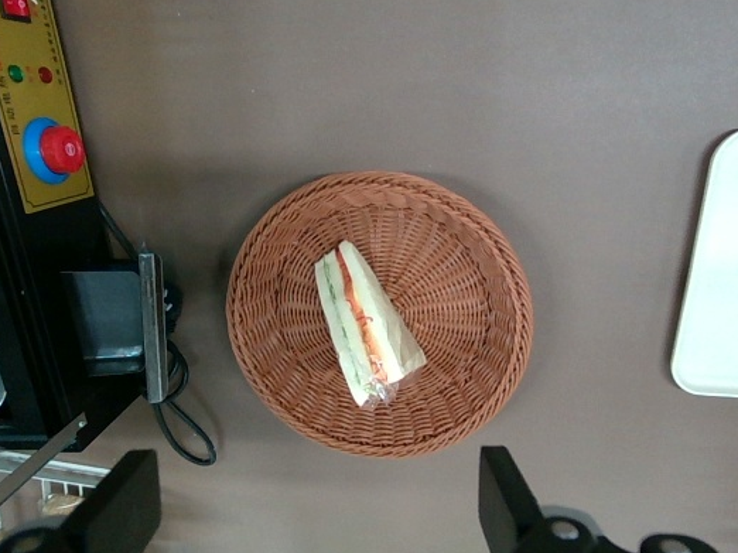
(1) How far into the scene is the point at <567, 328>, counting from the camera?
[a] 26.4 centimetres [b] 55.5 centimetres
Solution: [b]
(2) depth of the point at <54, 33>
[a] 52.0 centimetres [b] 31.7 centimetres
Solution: [a]
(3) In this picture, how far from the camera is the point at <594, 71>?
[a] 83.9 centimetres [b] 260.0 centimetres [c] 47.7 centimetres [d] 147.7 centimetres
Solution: [c]
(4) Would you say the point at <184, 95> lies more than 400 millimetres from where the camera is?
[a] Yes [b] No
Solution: [a]
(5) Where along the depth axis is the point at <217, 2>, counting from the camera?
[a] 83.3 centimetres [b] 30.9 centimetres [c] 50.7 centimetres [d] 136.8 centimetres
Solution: [c]
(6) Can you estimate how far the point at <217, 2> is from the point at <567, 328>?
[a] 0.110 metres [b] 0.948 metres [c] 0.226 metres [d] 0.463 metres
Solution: [d]
